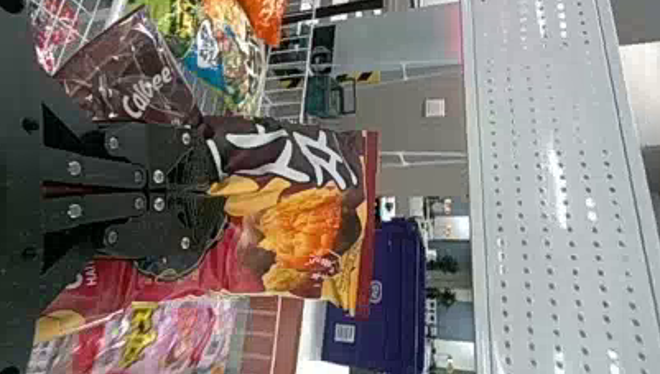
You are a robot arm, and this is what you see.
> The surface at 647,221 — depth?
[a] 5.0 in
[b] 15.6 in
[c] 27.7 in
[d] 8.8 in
b
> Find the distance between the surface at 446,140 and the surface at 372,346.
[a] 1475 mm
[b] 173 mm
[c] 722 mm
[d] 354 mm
a
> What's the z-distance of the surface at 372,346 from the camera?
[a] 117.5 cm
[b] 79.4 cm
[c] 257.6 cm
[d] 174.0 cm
a
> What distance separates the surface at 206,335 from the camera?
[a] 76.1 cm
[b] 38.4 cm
b
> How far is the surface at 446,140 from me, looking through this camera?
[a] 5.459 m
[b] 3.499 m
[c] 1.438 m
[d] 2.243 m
d
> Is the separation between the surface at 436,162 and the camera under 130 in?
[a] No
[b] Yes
b
